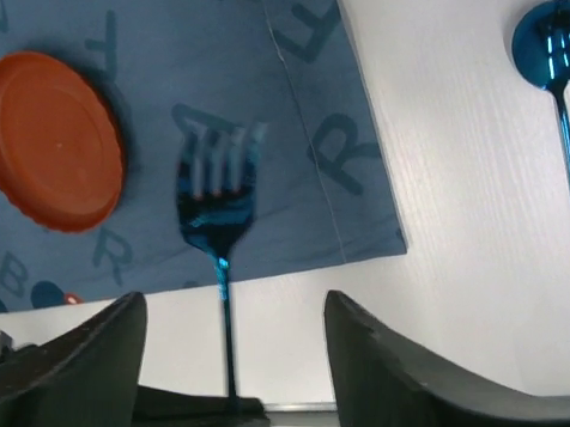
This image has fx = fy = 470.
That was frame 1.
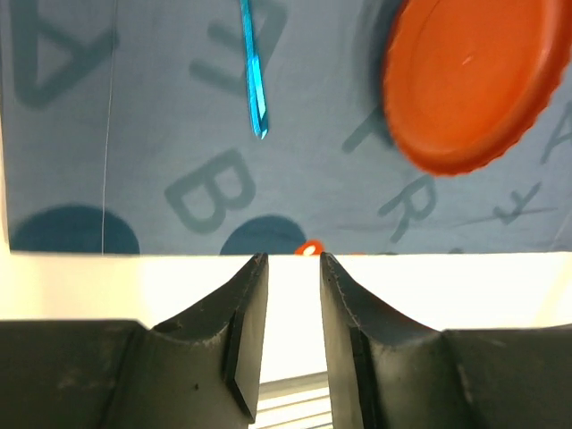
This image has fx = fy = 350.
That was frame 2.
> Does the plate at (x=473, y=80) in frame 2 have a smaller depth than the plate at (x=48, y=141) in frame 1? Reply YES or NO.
YES
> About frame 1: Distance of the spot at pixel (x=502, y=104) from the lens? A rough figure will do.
about 31 cm
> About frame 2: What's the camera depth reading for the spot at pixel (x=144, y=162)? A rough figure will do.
about 21 cm
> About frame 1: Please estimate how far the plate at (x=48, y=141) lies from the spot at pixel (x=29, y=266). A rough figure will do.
about 17 cm
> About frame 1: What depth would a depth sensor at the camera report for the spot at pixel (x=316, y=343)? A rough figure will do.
about 43 cm
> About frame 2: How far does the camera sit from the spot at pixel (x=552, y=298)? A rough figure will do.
about 49 cm
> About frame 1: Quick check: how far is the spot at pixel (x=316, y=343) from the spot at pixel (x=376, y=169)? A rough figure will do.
about 18 cm
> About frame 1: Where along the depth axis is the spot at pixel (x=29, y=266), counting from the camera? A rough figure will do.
about 53 cm
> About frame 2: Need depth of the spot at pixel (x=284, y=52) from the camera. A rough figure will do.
about 21 cm
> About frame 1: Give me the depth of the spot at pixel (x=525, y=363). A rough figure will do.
about 37 cm
